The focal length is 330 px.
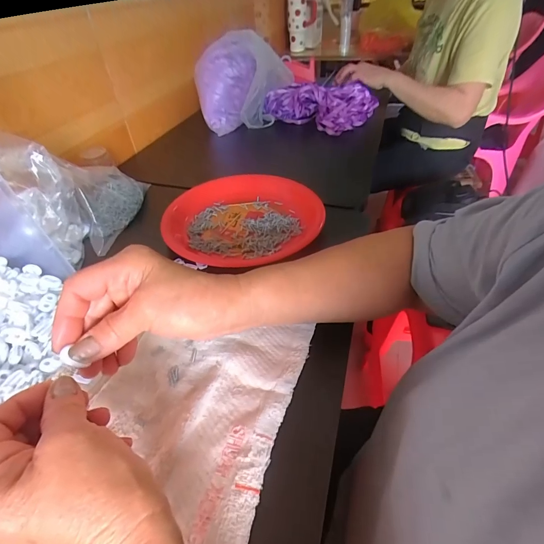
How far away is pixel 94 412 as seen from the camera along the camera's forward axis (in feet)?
0.75

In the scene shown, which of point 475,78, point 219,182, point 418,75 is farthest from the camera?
point 418,75

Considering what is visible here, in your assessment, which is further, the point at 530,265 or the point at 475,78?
the point at 475,78

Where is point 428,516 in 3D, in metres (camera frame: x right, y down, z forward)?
(0.093, 0.146, 0.197)

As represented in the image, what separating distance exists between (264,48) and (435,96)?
0.56 metres

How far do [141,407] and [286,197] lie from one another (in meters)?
0.37

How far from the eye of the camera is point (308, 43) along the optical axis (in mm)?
1630

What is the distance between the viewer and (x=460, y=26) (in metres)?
0.93

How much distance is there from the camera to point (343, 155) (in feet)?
2.72

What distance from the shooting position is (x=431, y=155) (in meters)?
1.09

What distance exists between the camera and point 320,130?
30.51 inches

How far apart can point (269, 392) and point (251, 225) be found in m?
0.26

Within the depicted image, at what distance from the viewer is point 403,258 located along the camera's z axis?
32.6 centimetres

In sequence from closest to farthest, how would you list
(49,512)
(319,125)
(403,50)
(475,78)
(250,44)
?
(49,512) → (250,44) → (319,125) → (475,78) → (403,50)

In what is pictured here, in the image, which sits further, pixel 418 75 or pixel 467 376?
pixel 418 75

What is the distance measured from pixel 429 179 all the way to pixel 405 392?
40.24 inches

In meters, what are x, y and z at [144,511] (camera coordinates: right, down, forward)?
(-0.063, 0.119, 0.164)

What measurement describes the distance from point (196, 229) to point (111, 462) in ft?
1.18

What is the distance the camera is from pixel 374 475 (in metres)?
0.28

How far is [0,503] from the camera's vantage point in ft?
0.48

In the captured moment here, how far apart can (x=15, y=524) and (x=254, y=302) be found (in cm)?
17.8

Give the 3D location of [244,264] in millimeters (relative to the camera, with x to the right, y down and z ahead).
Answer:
(-34, -10, 406)

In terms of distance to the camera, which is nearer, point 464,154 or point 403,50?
point 464,154
